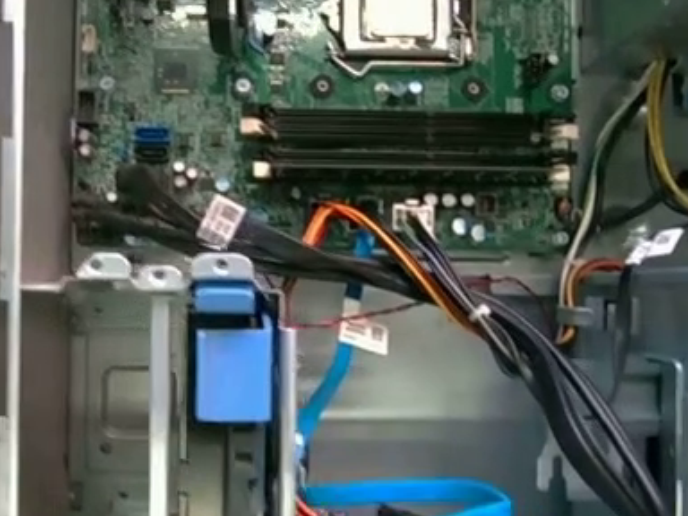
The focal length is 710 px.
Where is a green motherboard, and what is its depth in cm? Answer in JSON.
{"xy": [337, 20], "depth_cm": 34.7}
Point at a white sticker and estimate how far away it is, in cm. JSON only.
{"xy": [217, 228], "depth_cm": 27.8}
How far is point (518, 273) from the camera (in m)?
0.358
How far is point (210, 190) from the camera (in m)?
0.345
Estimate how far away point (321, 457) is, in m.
0.364
